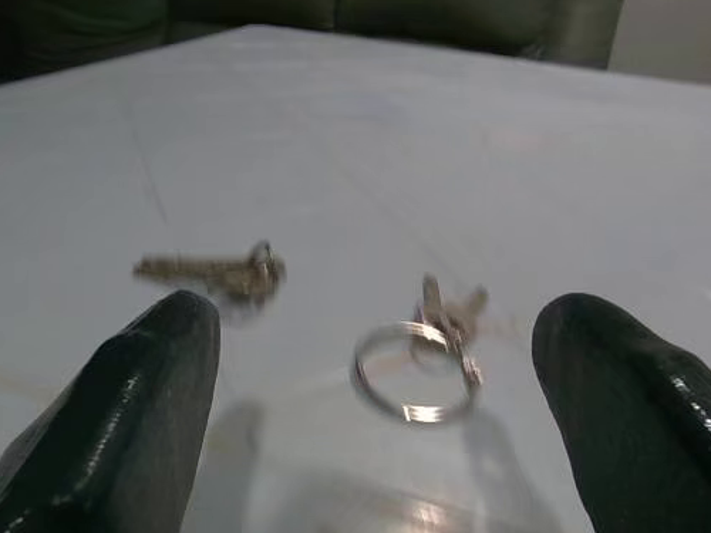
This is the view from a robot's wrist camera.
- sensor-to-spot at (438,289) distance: 8.9 in
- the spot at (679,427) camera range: 2.6 in
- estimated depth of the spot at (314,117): 17.0 in
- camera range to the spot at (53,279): 8.1 in
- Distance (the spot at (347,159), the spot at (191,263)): 6.2 in
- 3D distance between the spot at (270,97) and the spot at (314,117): 2.4 in
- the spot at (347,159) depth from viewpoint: 13.9 in
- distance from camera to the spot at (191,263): 8.7 in
